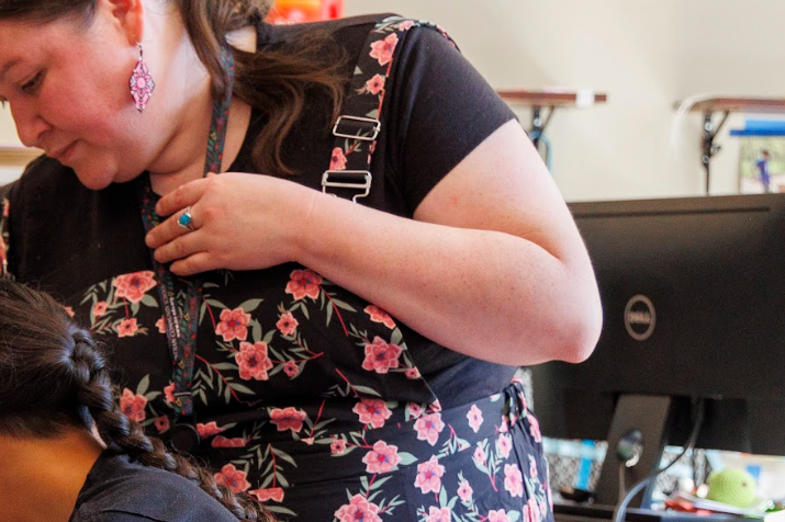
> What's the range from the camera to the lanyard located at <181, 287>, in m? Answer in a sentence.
Looking through the camera, the lanyard located at <181, 287> is about 2.352 m away.
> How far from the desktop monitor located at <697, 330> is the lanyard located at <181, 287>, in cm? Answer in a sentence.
The distance separating the lanyard located at <181, 287> and the desktop monitor located at <697, 330> is roughly 108.8 cm.
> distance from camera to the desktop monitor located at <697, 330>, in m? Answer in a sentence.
The z-distance from the camera to the desktop monitor located at <697, 330> is 3.176 m.
